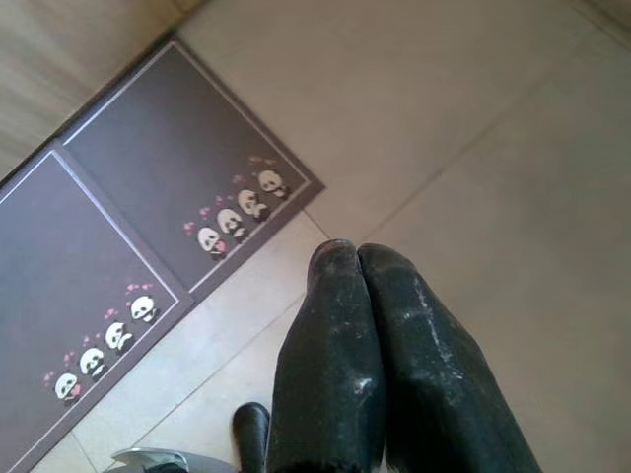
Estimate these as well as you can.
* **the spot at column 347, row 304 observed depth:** 65 millimetres
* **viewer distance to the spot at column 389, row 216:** 674 millimetres
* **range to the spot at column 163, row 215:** 728 millimetres
